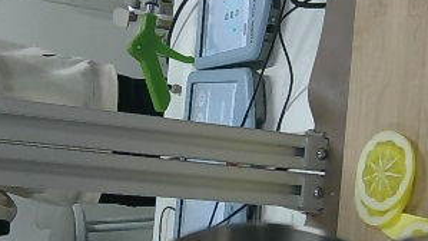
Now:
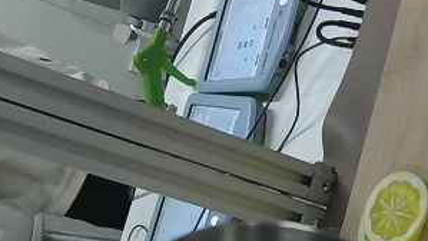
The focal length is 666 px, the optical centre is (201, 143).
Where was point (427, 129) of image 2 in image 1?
[403, 85]
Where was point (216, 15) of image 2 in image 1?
out of view
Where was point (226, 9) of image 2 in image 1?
out of view
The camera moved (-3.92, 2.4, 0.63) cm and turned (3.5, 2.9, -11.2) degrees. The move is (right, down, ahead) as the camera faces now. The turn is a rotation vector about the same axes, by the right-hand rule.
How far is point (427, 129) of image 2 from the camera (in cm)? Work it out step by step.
In image 1: (403, 85)
Lens distortion: small
Without the rotation = (403, 85) rotated by (-3.5, -2.9, 11.2) degrees = (370, 163)
Disparity in x = 370 - 427 = -57 px
Pixels from centre = 370 - 201 = 169 px
Depth = (focal length * move right - pixels from centre * move ahead) / disparity = (666 * (-3.92) - 169 * 0.63) / (-57) = (-2610.72 - 106.47) / (-57) = -2717.19 / (-57) = 47.7 cm
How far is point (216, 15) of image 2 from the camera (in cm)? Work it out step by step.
In image 1: out of view, so can't triangulate
Depth ≈ 109.3 cm
